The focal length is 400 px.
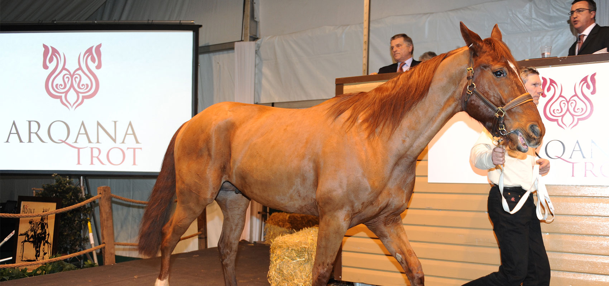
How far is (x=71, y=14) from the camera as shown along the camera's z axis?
24.6 ft

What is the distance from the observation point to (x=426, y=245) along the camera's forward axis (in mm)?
3309

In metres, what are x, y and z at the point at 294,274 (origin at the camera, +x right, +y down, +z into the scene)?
(-0.09, 1.13, 3.45)

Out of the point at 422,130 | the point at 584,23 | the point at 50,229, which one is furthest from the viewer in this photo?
the point at 50,229

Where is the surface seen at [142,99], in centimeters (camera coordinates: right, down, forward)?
(-218, -59, 542)

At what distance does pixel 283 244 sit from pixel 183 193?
1.14 m

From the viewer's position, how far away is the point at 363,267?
11.7 feet

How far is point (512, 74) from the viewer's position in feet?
5.70

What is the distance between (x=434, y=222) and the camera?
3.29 m

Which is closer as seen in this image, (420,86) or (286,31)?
(420,86)

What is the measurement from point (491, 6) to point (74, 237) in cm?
613

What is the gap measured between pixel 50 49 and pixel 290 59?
11.1 feet

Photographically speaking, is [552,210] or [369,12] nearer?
[552,210]

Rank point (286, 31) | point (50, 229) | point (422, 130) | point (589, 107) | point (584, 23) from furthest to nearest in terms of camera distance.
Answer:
point (286, 31), point (50, 229), point (584, 23), point (589, 107), point (422, 130)

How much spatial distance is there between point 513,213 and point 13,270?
479 centimetres

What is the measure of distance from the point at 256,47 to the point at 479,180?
4.78m

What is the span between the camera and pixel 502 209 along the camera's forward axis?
2293 mm

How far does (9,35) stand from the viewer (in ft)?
17.8

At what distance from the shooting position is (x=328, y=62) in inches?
242

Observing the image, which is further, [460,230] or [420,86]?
[460,230]

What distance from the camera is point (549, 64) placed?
9.52 feet

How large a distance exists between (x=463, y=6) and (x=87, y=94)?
5.10 meters

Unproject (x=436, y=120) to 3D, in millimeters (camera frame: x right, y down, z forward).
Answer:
(645, -111, 1957)
